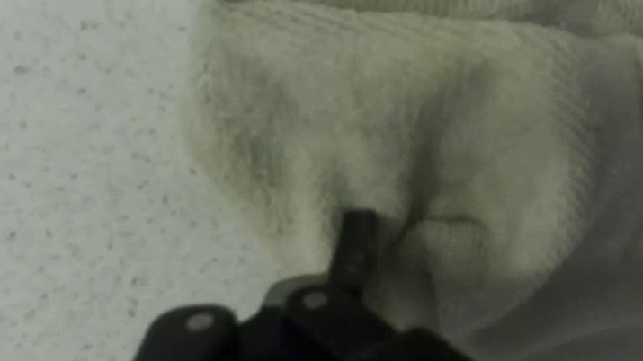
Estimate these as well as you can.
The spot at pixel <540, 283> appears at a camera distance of 6 inches.
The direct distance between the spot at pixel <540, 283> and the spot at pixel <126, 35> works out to 4 inches.
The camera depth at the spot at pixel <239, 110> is 6 inches.
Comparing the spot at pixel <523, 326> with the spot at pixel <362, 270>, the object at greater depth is the spot at pixel <523, 326>.
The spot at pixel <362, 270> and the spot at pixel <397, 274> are 1 inch apart.
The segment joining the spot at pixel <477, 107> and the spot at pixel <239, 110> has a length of 2 inches.
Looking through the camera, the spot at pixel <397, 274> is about 6 inches away.
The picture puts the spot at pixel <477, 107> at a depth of 6 inches.
